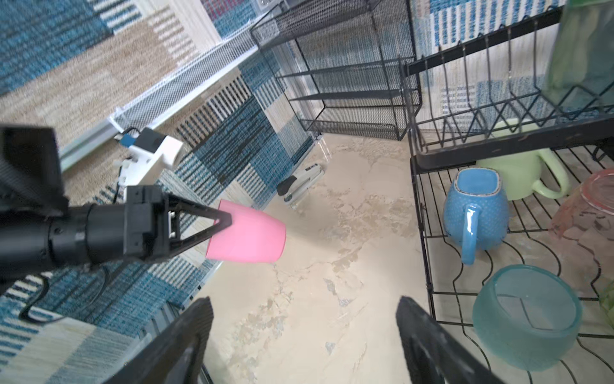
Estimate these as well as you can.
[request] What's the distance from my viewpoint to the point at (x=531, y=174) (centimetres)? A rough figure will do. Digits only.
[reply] 33
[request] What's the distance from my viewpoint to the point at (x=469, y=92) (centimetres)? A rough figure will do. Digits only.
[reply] 48
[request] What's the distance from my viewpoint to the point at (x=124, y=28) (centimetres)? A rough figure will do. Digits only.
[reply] 45
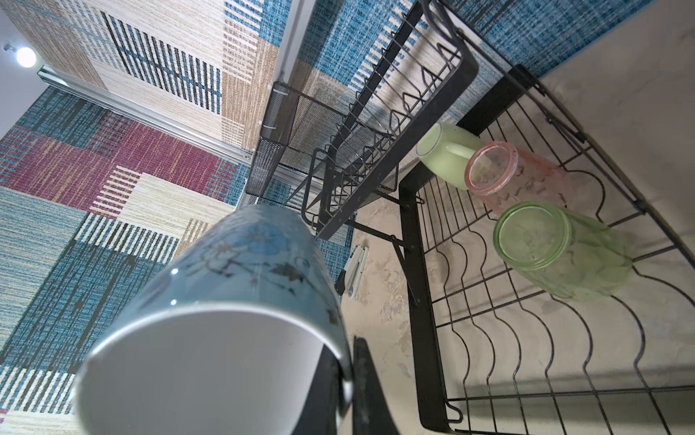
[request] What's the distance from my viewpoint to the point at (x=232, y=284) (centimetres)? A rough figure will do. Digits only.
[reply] 8
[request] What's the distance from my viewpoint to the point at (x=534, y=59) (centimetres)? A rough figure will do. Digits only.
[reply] 40
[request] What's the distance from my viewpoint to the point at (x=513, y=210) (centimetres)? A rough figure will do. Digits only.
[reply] 25
